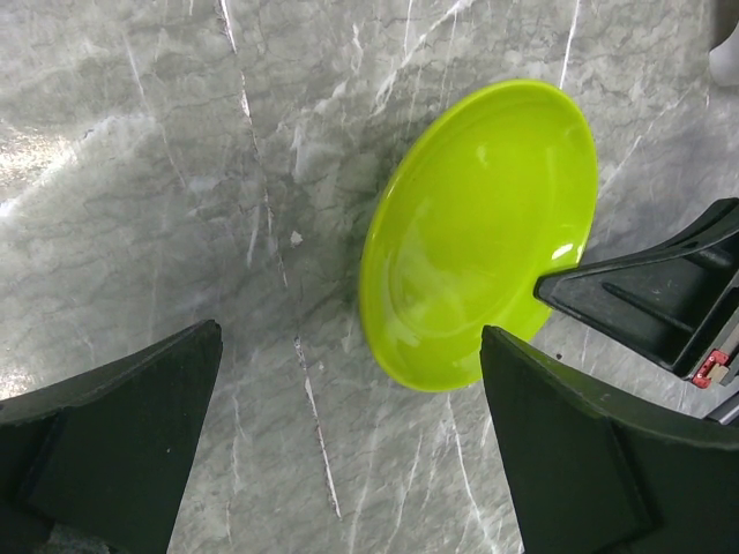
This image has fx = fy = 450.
Which has the larger distance to the camera, point (x=450, y=468) or point (x=84, y=453)?
Point (x=450, y=468).
Say the depth of point (x=56, y=120). Give it in mm.
147 millimetres.
Depth estimate for point (x=664, y=69), please. Give it in mm.
297 millimetres.
Checking: how far is point (x=491, y=157) from my camera right now in mm?
220 millimetres.
